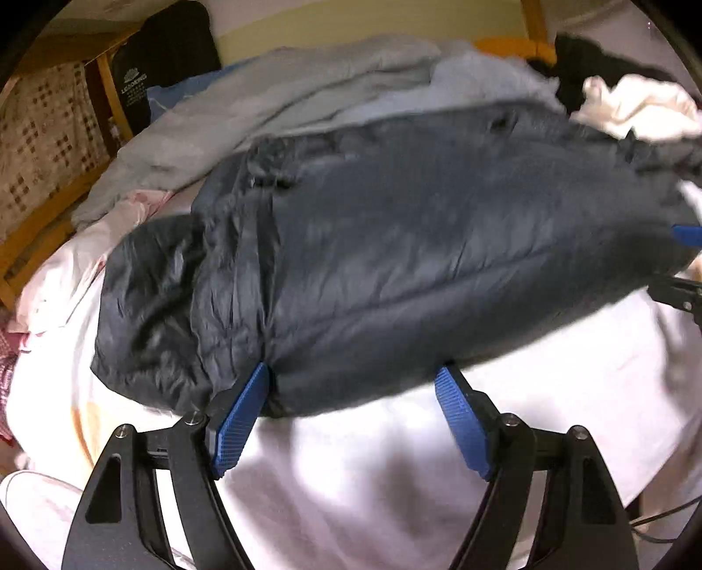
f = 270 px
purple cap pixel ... purple cap not visible
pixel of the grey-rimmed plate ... no grey-rimmed plate visible
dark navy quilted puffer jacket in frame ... yes
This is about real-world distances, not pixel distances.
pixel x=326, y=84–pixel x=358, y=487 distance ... 77.2 cm
